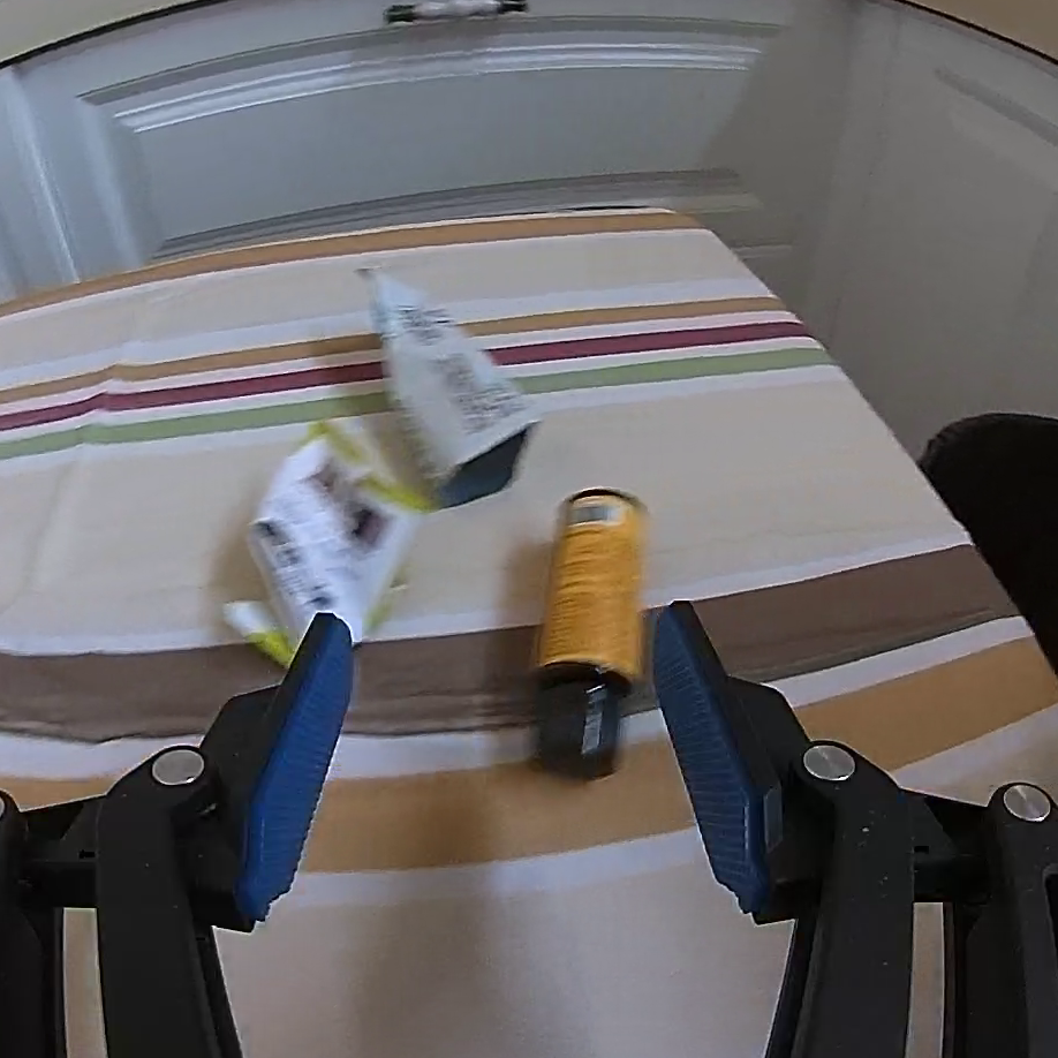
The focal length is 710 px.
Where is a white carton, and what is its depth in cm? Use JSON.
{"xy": [452, 383], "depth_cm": 21.4}
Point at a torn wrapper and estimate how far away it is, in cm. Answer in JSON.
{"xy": [331, 538], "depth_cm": 16.7}
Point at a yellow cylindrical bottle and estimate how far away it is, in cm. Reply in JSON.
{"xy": [590, 602], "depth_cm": 15.5}
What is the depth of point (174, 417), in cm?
24.1
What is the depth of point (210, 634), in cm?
17.3
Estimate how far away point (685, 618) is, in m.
0.110
